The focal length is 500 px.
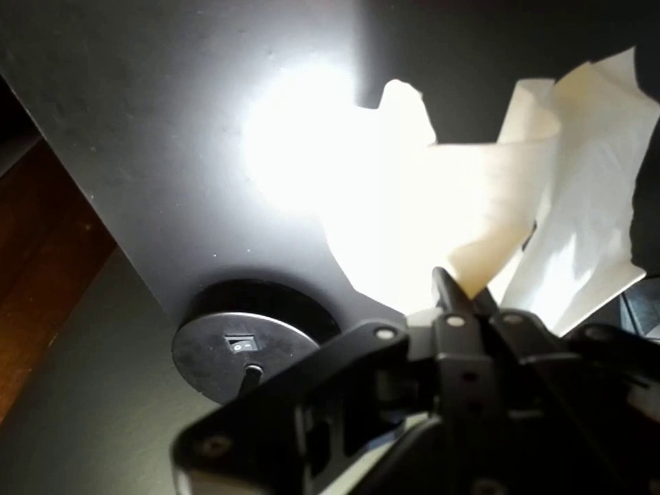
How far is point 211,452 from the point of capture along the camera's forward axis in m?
0.086

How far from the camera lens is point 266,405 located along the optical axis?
0.317ft

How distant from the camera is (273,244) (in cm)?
32.5

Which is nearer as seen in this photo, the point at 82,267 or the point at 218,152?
the point at 218,152

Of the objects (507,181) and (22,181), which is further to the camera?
(22,181)

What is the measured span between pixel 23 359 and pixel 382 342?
401 millimetres

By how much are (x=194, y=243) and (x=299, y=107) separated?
125mm

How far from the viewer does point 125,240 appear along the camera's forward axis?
0.345 metres

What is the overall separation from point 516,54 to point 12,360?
418mm

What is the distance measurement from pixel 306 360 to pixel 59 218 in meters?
0.439

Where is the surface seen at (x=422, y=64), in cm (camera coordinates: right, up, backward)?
(4.4, 8.7, -23.8)

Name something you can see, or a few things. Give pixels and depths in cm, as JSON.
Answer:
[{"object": "crumpled tissue", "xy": [491, 196], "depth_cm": 14.8}]

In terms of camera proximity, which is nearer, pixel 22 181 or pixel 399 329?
pixel 399 329

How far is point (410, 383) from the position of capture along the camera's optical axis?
0.122 metres

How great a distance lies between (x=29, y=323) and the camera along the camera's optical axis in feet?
1.406

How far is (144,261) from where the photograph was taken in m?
0.355

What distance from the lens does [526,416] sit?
9.6 centimetres

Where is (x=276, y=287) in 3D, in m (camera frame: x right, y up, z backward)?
(-0.037, -0.028, -0.348)
